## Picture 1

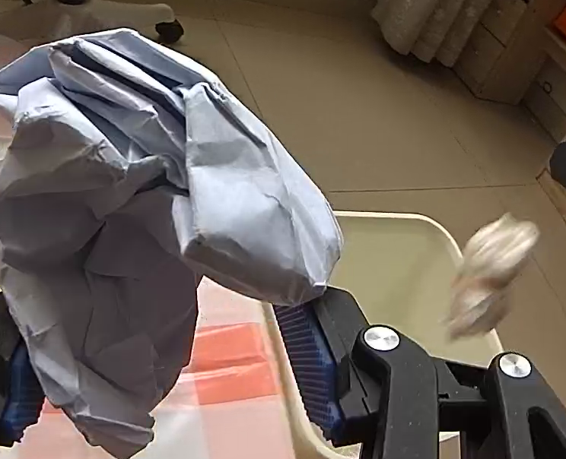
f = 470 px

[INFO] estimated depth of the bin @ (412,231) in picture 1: 48.0 cm
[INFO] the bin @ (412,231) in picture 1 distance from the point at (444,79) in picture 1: 115.6 cm
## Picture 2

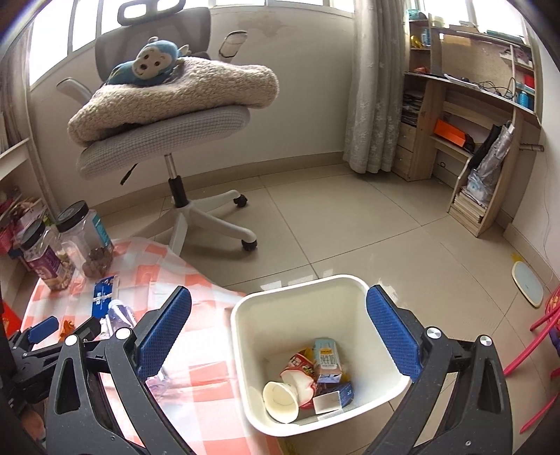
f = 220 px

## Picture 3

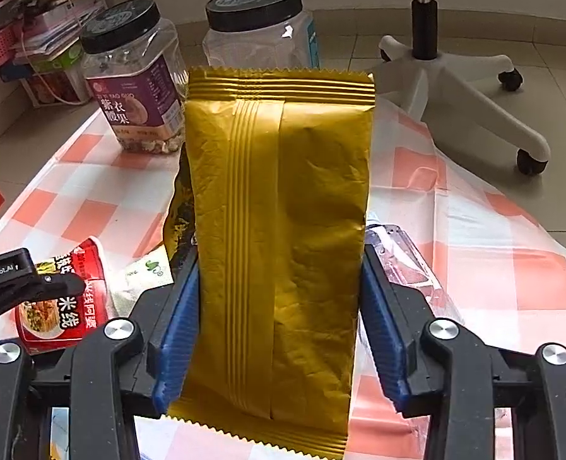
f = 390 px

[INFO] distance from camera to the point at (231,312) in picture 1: 33.1 cm
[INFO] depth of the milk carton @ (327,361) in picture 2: 38.8 cm
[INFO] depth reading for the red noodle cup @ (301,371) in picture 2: 36.2 cm
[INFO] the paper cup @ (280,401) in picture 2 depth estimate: 28.5 cm
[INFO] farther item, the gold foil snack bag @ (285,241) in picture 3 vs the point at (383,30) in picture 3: the point at (383,30) in picture 3
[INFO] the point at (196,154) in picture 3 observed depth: 10.7 cm
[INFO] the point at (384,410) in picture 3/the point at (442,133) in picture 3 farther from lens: the point at (442,133) in picture 3
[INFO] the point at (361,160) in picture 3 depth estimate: 10.0 cm
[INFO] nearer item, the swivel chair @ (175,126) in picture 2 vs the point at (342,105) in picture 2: the swivel chair @ (175,126) in picture 2
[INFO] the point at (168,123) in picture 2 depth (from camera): 38.1 cm
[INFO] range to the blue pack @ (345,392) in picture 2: 33.2 cm
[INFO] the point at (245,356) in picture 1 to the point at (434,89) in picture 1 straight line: 126.2 cm
